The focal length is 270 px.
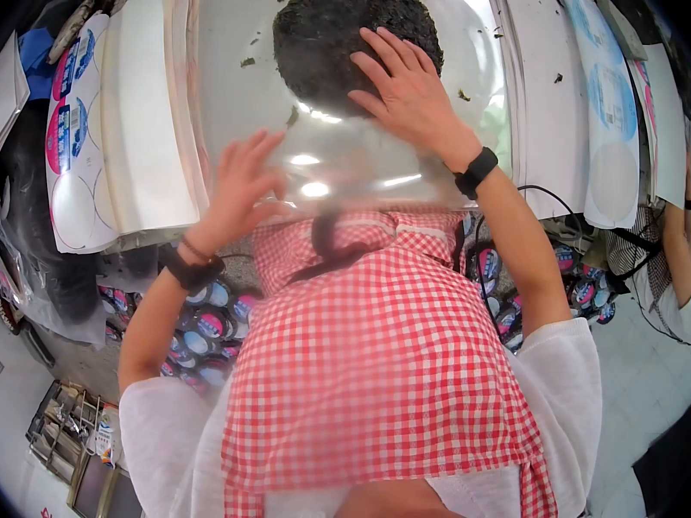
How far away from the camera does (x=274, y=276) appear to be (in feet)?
1.11

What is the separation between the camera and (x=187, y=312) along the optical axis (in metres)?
1.13

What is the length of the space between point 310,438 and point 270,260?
0.27 meters

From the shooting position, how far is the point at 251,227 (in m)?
0.32

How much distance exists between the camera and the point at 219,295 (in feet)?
3.80

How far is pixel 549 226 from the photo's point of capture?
0.96 m

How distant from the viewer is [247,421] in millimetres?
146

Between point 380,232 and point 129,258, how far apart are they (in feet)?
1.97

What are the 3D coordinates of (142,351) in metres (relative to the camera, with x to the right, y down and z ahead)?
(-0.234, 0.107, 0.227)

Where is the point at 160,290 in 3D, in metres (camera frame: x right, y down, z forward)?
(-0.221, 0.037, 0.260)

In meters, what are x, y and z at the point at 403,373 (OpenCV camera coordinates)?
(0.036, 0.071, 0.152)

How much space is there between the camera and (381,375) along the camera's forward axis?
15.2 centimetres

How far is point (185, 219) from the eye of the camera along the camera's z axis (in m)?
0.33

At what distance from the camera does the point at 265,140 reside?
11.68 inches
